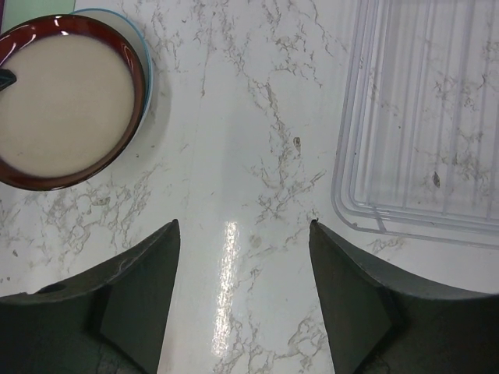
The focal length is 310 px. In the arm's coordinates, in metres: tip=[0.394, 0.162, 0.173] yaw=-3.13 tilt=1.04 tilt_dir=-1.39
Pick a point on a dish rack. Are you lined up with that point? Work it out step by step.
Dish rack: at (416, 175)
Where the gripper would land if lowered vertically: (290, 231)
Gap right in the picture ≈ 0.116 m
Gap up in the picture ≈ 0.048 m
Picture right, in the arm's axes = (cos(yaw), sin(yaw)) = (cos(-3.13), sin(-3.13)) = (-1.000, -0.012)
Picture up, in the arm's axes = (-sin(yaw), cos(yaw)) = (0.012, -1.000)
Move = gap right × picture right + gap up × picture up = 0.116 × (-1.000, -0.012) + 0.048 × (0.012, -1.000) = (-0.115, -0.049) m
New position = tip + move = (0.394, 0.162) + (-0.115, -0.049) = (0.279, 0.113) m
Distance to move = √((-0.115)² + (-0.049)²) = 0.125 m
Lined up (within 0.02 m)? 0.125 ≥ 0.02, so no
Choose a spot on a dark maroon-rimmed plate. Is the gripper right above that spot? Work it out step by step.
Dark maroon-rimmed plate: at (45, 26)
Where the gripper would land if lowered vertically: (290, 231)
Gap right in the picture ≈ -0.269 m
Gap up in the picture ≈ 0.237 m
Picture right, in the arm's axes = (cos(yaw), sin(yaw)) = (cos(-3.13), sin(-3.13)) = (-1.000, -0.012)
Picture up, in the arm's axes = (-sin(yaw), cos(yaw)) = (0.012, -1.000)
Move = gap right × picture right + gap up × picture up = -0.269 × (-1.000, -0.012) + 0.237 × (0.012, -1.000) = (0.272, -0.234) m
New position = tip + move = (0.394, 0.162) + (0.272, -0.234) = (0.666, -0.072) m
Distance to move = √(0.272² + (-0.234)²) = 0.359 m
Lined up (within 0.02 m)? 0.359 ≥ 0.02, so no
